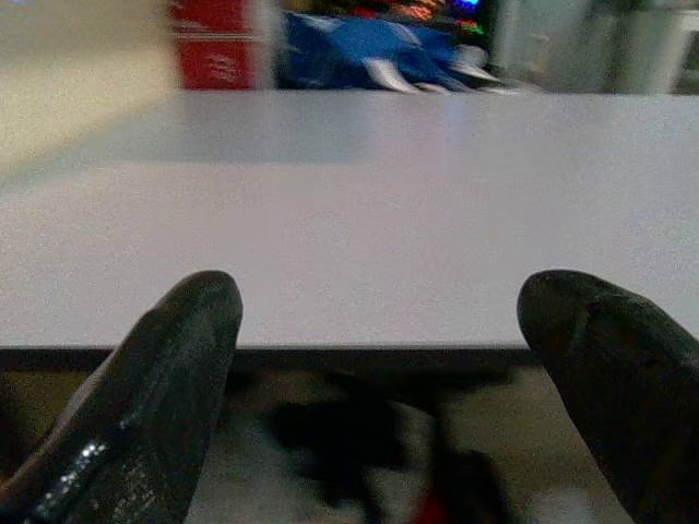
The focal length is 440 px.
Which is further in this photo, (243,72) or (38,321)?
(243,72)

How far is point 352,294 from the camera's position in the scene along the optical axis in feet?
0.879

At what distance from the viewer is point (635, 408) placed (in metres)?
0.069

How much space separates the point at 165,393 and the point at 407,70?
1.037m

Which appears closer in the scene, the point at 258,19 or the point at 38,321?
the point at 38,321

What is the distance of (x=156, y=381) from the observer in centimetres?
6.1

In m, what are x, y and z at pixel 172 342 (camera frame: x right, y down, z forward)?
(-0.027, 0.013, 0.068)

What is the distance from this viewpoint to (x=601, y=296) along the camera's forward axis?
0.078m

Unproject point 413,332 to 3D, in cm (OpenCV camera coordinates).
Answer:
(3.4, 4.0, 24.0)

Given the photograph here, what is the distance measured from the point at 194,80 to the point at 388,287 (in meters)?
0.798

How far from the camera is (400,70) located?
0.984m

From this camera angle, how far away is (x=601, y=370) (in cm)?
7.6

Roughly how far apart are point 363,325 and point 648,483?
17.9 cm

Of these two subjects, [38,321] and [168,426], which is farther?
[38,321]

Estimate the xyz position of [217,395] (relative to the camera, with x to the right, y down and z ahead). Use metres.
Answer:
(-0.025, 0.026, 0.085)

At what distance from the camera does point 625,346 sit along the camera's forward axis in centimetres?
7.0

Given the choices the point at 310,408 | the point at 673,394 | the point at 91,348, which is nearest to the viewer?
the point at 673,394

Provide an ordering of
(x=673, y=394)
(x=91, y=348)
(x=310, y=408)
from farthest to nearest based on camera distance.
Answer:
(x=310, y=408)
(x=91, y=348)
(x=673, y=394)

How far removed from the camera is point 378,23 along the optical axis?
959 millimetres

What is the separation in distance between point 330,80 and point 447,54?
0.297 metres

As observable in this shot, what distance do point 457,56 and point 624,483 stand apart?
1.141m

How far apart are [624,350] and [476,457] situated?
92.1 cm

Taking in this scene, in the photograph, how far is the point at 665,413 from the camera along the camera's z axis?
63 millimetres
